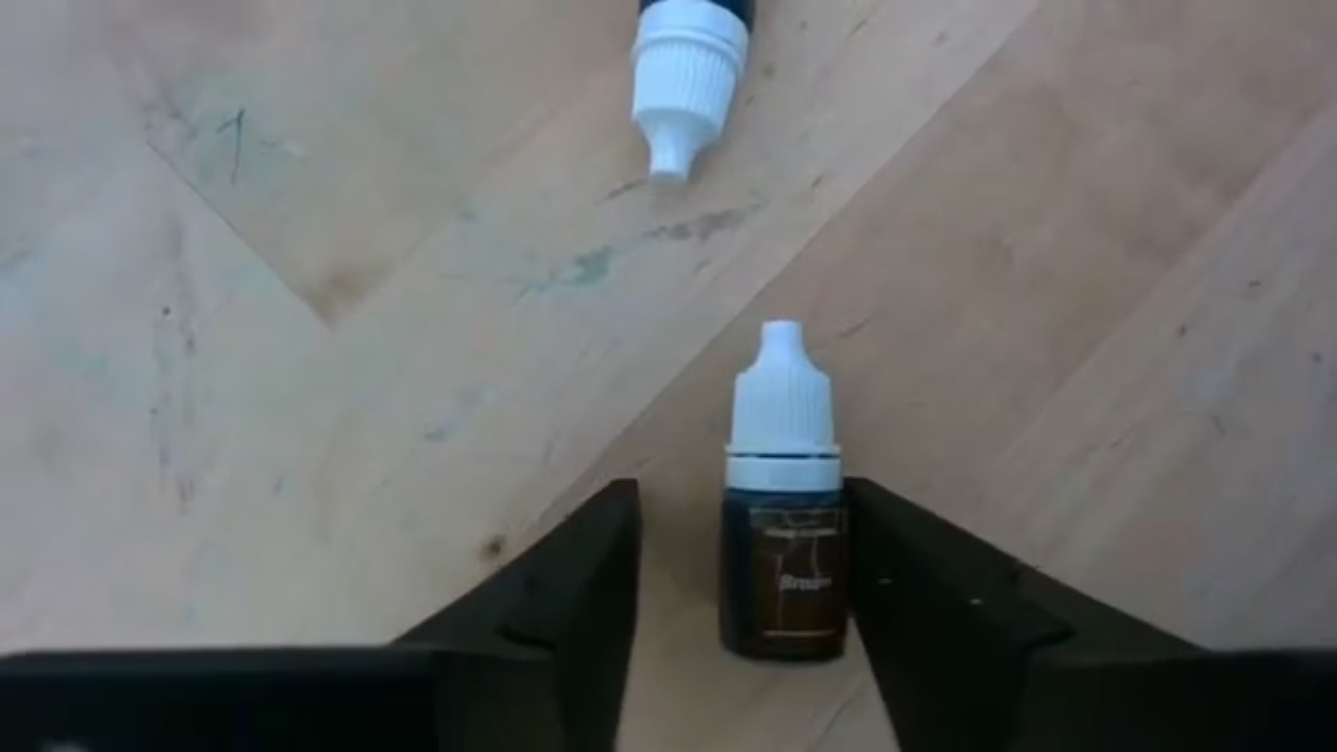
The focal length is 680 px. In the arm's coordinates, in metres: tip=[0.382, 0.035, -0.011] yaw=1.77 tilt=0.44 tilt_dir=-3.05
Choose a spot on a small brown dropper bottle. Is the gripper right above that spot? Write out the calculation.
Small brown dropper bottle: at (784, 548)
Spot straight below the gripper: (736, 501)
Error right in the image ≈ 0.005 m
Error up in the image ≈ -0.006 m
Image right, in the arm's axes = (cos(yaw), sin(yaw)) = (cos(1.77), sin(1.77)) = (-0.198, 0.980)
Image up, in the arm's axes = (-sin(yaw), cos(yaw)) = (-0.980, -0.198)
Move = error right · image right + error up · image up = 0.005 · (-0.198, 0.980) + (-0.006) · (-0.980, -0.198) = (0.005, 0.006) m
Target = tip + move = (0.382, 0.035) + (0.005, 0.006) = (0.387, 0.041) m
Length of the move = √(0.005² + 0.006²) = 0.008 m
Lined up (within 0.02 m)? 0.008 < 0.02, so yes
